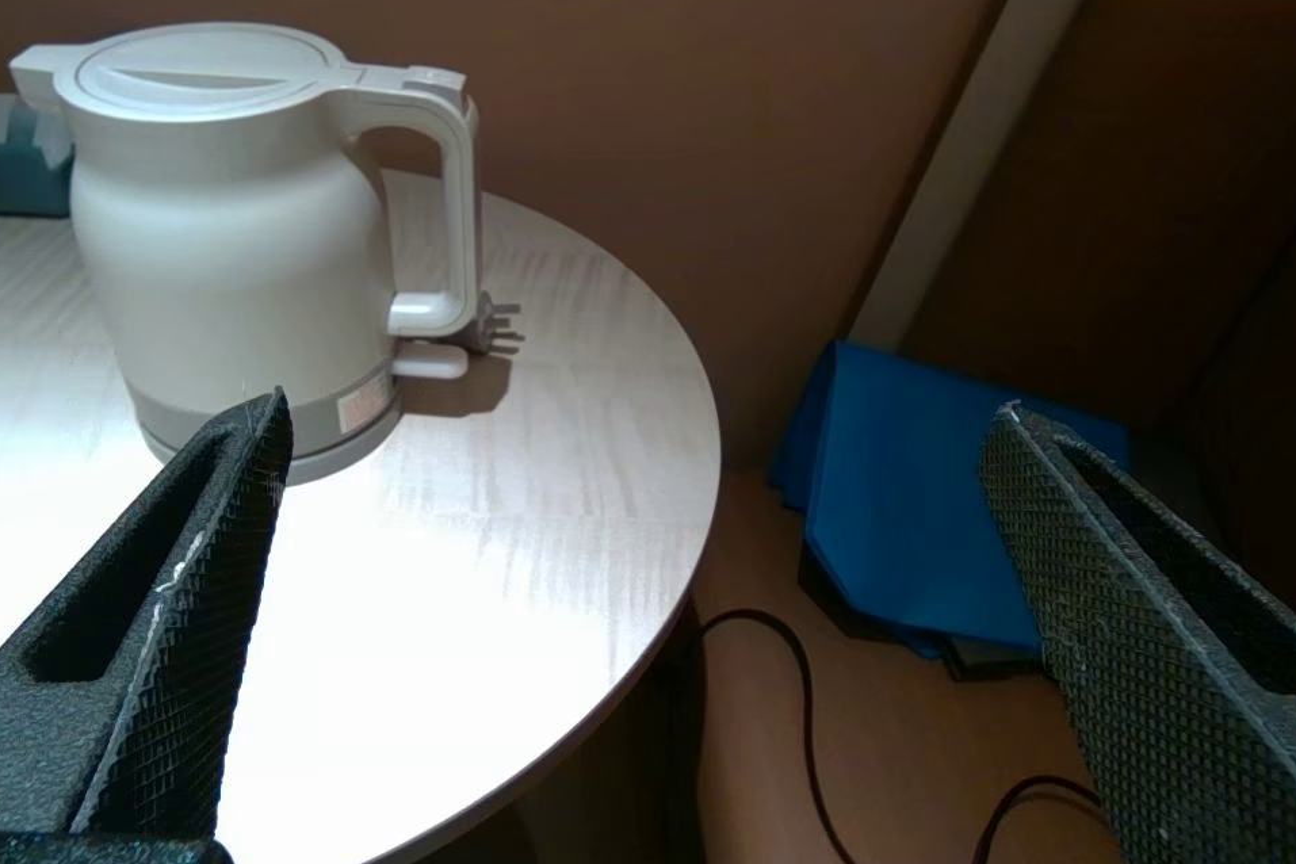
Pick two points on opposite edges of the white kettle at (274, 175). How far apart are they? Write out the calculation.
True span ≈ 19.5 cm
Opposite edges: (219, 22), (373, 449)
Apparent span = √((373 − 219)² + (449 − 22)²) = 454 px
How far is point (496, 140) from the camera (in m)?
0.69
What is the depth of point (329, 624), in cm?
34.0
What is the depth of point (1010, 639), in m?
0.69
